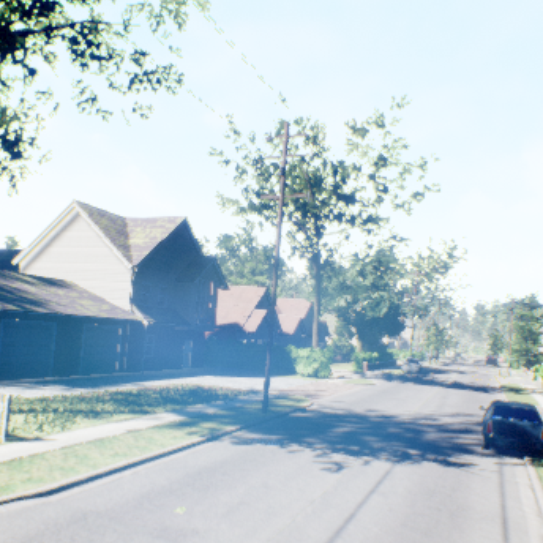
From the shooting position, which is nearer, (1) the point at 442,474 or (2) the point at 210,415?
(1) the point at 442,474

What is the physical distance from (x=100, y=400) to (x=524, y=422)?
51.7 feet

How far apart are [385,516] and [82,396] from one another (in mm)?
14864

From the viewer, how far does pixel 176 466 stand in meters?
11.9

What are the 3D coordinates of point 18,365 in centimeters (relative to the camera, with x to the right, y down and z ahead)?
(-1270, 480, 2439)

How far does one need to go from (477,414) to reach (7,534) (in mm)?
24050

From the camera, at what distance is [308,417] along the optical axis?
20785 millimetres

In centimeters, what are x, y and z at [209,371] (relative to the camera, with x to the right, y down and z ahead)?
(-479, 776, 3755)

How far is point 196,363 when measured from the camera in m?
40.0

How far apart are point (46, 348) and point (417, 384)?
29.1 metres

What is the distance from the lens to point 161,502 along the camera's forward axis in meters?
9.38

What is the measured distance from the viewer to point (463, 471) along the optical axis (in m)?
14.0

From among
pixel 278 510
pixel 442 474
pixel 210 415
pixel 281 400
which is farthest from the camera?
pixel 281 400

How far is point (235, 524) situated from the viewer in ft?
28.3

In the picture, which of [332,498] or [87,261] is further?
[87,261]

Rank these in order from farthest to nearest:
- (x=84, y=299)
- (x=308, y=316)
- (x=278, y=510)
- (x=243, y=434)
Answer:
1. (x=308, y=316)
2. (x=84, y=299)
3. (x=243, y=434)
4. (x=278, y=510)

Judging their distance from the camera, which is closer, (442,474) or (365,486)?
(365,486)

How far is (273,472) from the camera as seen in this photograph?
477 inches

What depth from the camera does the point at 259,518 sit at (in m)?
9.01

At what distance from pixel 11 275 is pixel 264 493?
24283 mm

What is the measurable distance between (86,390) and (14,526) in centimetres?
1586

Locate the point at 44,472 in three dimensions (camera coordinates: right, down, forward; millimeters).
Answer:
(-4813, 4302, 10191)

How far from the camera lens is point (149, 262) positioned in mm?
34158
